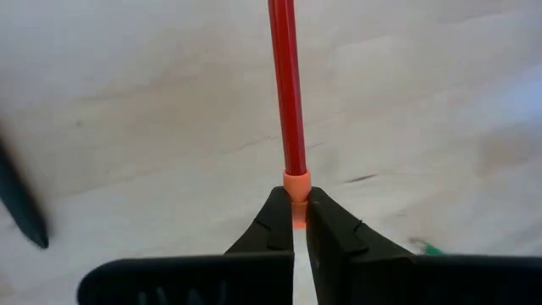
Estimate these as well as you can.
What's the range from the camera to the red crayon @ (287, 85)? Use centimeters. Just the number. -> 8.8
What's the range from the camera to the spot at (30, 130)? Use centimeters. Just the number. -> 13.3
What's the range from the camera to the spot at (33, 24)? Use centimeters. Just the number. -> 12.1
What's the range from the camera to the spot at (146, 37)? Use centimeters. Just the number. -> 13.6
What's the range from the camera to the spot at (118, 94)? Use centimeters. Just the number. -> 14.1
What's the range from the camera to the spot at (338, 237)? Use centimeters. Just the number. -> 6.6
